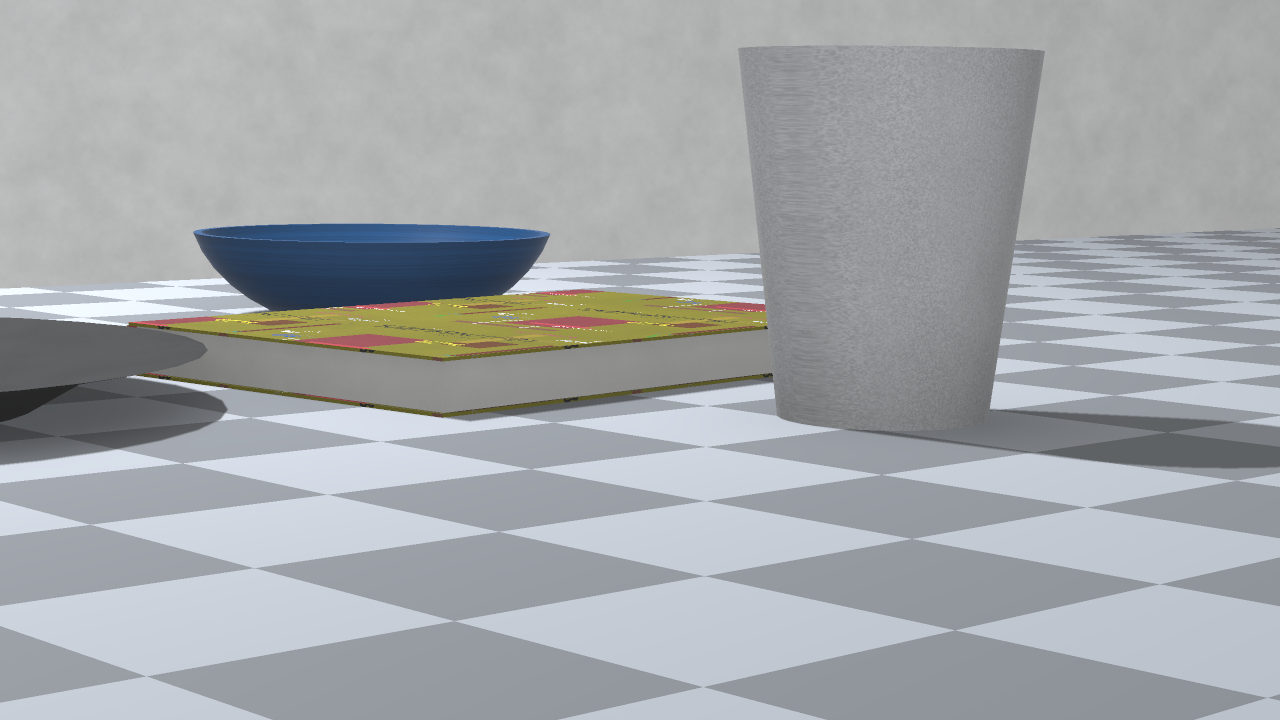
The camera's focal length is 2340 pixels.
Operator: How wide is the cup, for grasping purposes, in inches? Format: JSON
Robot: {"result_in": 2.7}
Operator: how long is the cup actually, not in the image
I need it in inches. Format: JSON
Robot: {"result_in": 3.9}
Operator: Which sits further from the lens, the bowl at pixel (368, 264) or the cup? Format: JSON
Robot: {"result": "bowl"}
